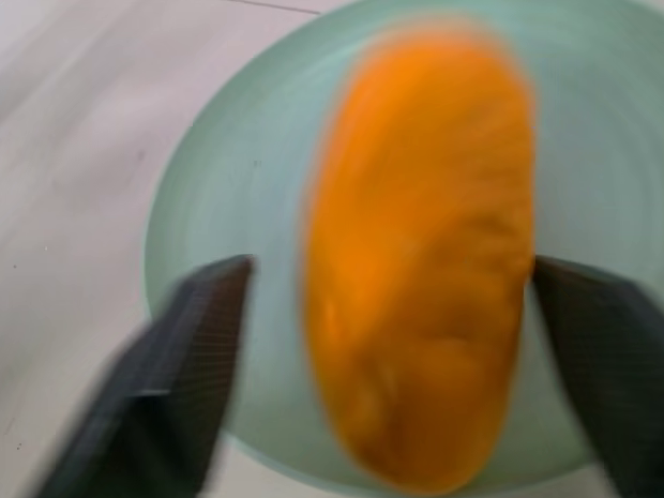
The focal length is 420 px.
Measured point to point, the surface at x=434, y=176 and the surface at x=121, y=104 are 23.0 cm apart.
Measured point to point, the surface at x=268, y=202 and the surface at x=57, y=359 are 10.8 cm apart.
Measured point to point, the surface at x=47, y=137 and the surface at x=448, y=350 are 28.7 cm apart.
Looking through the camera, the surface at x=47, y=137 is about 26.2 cm away.
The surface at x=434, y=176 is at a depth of 8.7 cm.
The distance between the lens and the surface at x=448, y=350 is 7.9 cm.
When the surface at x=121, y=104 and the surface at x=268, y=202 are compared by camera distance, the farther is the surface at x=121, y=104.
